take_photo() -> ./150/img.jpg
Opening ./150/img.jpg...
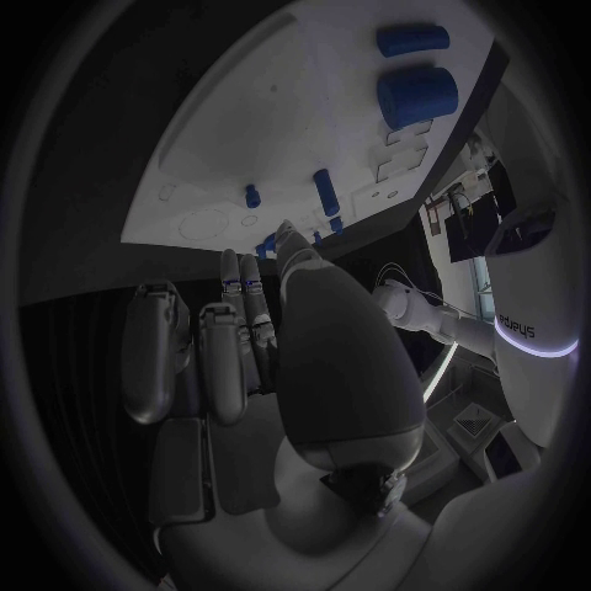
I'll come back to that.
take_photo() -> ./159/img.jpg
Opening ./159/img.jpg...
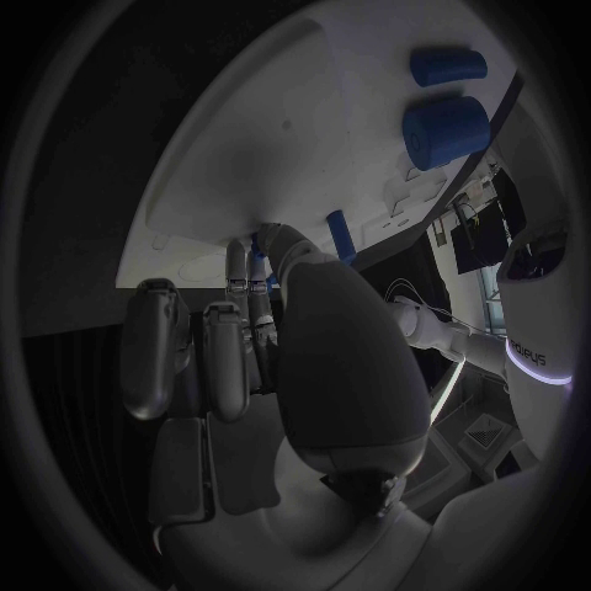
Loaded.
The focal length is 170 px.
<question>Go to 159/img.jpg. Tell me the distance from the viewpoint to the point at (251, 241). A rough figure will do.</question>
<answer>approx. 14 cm</answer>
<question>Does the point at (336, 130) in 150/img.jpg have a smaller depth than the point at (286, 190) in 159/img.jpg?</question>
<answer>no</answer>
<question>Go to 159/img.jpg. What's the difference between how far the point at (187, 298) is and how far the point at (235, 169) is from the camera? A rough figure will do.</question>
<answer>approx. 17 cm</answer>
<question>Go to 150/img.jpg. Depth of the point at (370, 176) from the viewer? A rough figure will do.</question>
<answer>approx. 20 cm</answer>
